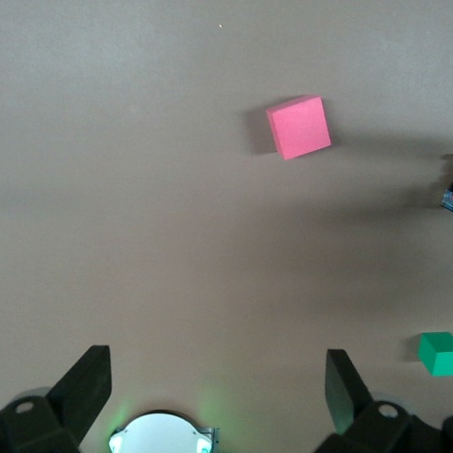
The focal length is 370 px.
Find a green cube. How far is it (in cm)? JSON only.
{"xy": [443, 354], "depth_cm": 58.6}
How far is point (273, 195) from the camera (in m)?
0.53
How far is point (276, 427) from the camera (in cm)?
69.7
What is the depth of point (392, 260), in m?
0.57
